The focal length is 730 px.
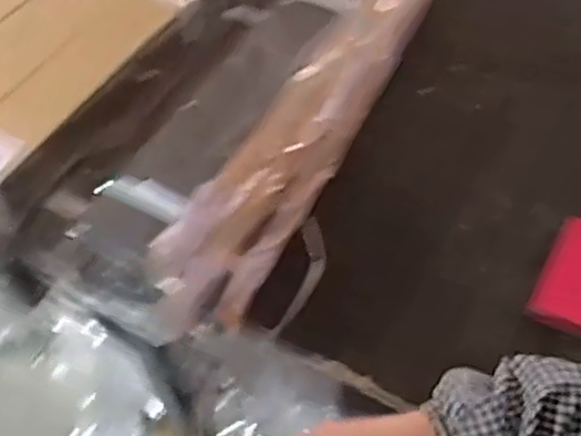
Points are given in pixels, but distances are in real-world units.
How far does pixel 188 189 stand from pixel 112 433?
2.633 ft

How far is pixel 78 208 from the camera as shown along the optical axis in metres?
0.89

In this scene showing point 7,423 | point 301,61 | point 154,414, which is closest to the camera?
point 301,61

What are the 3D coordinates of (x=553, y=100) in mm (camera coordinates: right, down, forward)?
(422, -189, 1173)

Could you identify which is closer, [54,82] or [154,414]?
[54,82]

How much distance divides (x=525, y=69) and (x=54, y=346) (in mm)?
1082

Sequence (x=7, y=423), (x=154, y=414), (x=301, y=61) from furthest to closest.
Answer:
(x=7, y=423), (x=154, y=414), (x=301, y=61)

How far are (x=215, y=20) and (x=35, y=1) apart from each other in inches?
9.44

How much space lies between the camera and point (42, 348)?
1620 millimetres

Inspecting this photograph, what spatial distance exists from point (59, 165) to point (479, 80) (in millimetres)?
667

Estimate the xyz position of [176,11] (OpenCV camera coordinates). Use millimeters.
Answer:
(-158, -286, 1014)

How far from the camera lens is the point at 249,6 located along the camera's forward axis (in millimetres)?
1117

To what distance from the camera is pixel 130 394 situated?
1.54 meters

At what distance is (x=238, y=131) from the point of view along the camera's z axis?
939 millimetres

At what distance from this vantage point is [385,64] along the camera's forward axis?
1.12 metres

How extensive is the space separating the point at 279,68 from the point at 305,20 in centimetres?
8.1

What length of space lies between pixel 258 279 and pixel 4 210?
12.56 inches

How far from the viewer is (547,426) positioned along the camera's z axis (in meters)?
0.49

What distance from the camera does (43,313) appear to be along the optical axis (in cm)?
160.1

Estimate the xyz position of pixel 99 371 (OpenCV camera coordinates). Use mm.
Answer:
(-400, 320, 1532)

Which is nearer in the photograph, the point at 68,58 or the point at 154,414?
the point at 68,58

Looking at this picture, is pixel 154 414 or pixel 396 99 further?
pixel 154 414

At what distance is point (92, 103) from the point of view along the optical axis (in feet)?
3.04
